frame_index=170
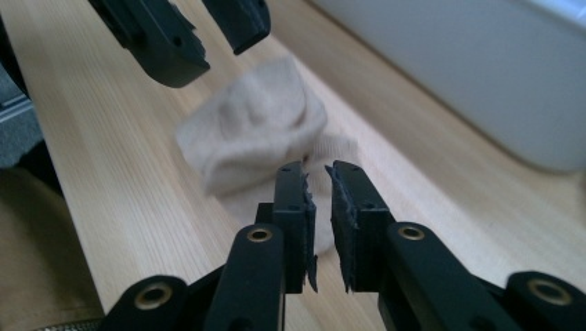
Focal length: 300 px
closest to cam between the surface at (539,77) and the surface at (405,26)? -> surface at (539,77)
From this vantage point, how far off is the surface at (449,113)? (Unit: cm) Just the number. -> 18.5
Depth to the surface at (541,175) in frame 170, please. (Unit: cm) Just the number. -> 16.2
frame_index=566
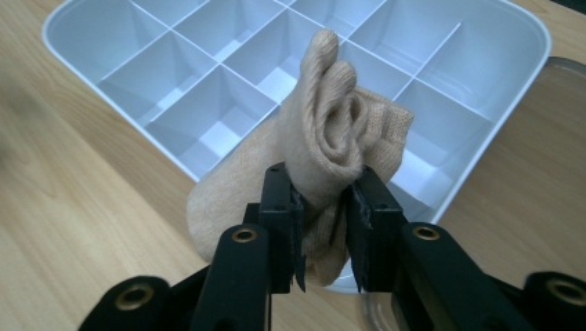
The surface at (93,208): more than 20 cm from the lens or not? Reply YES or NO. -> YES
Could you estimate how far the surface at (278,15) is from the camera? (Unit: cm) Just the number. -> 25.8
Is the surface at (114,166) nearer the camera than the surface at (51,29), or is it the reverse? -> surface at (51,29)
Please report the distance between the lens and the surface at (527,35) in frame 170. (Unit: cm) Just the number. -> 12.2
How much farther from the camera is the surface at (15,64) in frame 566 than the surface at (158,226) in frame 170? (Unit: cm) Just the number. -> 15.8
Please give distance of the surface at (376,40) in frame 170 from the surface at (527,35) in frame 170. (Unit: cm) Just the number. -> 9.6
